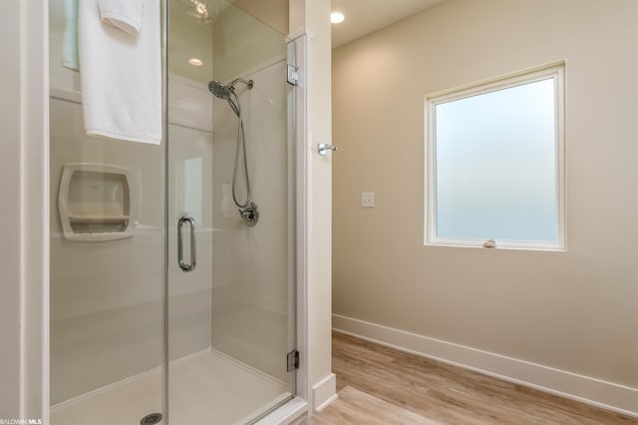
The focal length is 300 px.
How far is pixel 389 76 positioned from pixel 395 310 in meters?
1.99

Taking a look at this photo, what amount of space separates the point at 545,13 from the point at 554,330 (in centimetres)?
199

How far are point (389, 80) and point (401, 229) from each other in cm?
128

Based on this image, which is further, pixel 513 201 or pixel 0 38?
pixel 513 201

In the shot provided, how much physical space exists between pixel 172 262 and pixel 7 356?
1264mm

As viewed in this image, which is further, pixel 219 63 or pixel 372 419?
pixel 219 63

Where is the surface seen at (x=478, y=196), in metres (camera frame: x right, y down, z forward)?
(1.19, -0.12, 2.24)

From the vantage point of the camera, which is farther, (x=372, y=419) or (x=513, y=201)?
(x=513, y=201)

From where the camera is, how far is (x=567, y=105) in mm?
1835

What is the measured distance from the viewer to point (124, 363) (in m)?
1.92

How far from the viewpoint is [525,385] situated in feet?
6.30

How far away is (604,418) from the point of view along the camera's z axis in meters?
1.62

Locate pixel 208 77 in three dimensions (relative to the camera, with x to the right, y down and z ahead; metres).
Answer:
(-0.79, -0.97, 2.15)

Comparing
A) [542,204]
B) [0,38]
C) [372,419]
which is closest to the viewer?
[0,38]

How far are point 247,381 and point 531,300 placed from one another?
188 cm

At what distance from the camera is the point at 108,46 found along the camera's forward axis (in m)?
1.06

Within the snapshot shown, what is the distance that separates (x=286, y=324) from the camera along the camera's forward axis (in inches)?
69.8

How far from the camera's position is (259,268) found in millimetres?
1950

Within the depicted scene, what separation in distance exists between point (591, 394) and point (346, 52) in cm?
309

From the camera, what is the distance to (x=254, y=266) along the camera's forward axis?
6.51ft

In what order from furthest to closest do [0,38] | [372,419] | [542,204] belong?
[542,204] → [372,419] → [0,38]

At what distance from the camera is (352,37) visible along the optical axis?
8.94 ft

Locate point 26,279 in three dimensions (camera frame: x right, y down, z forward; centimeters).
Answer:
(-77, 18, 79)
